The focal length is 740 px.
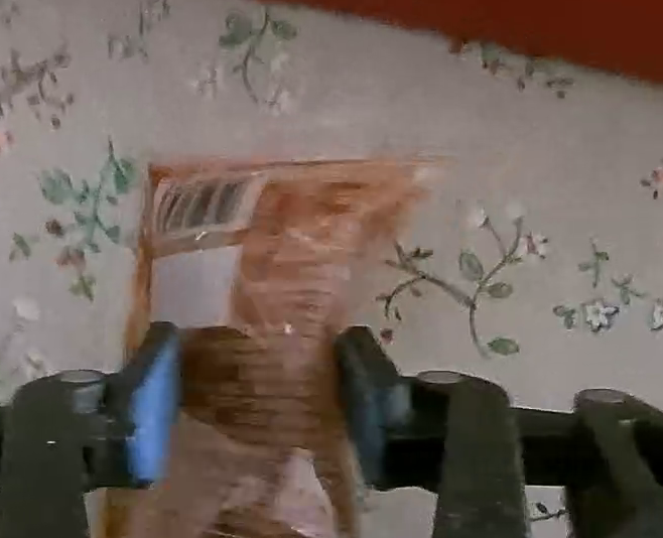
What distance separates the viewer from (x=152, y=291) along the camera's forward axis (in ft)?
0.471

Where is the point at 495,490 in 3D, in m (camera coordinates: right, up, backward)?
(0.017, -0.023, -0.074)

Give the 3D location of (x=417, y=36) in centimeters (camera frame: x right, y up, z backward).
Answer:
(2.5, 6.5, -20.6)

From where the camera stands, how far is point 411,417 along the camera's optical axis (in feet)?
0.329

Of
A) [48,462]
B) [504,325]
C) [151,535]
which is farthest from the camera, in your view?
[504,325]

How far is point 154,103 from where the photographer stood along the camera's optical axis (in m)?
0.202

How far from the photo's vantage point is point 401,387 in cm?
10.5

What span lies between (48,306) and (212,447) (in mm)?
80

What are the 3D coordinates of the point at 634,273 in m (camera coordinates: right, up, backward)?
(0.078, -0.003, -0.185)

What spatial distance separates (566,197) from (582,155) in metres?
0.013

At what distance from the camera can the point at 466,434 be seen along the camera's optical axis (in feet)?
0.281

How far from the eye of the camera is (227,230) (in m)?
0.142

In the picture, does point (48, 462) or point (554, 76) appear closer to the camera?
point (48, 462)

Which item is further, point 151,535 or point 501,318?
point 501,318

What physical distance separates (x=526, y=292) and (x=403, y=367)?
0.117 ft

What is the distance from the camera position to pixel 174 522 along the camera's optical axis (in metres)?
0.126

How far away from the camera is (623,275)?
18.5 centimetres

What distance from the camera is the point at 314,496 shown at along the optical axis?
12.7 centimetres

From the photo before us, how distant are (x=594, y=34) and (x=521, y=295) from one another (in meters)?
0.071

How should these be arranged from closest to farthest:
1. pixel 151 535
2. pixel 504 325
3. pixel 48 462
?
1. pixel 48 462
2. pixel 151 535
3. pixel 504 325

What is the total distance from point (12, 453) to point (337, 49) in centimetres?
15.8

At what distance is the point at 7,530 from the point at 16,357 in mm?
130
